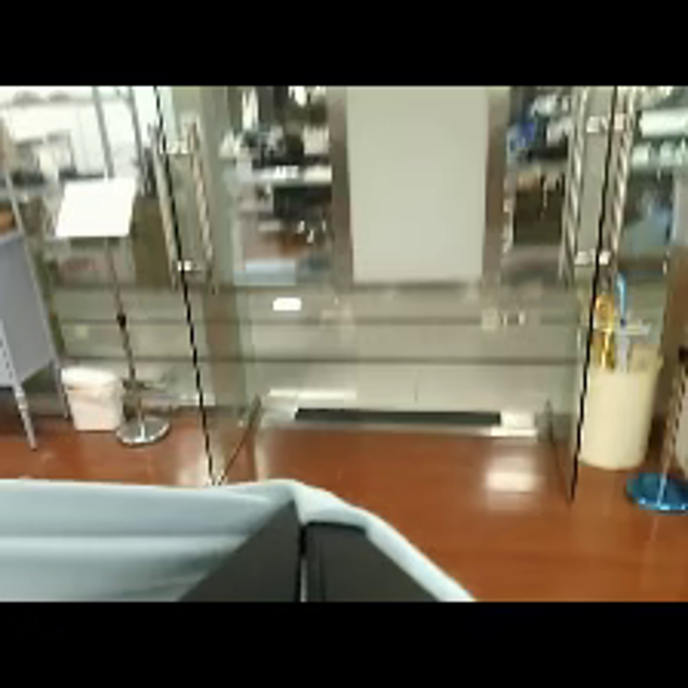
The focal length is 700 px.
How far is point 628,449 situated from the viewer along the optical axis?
176.5 centimetres

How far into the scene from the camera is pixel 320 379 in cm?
220.1

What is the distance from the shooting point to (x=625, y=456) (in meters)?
1.773
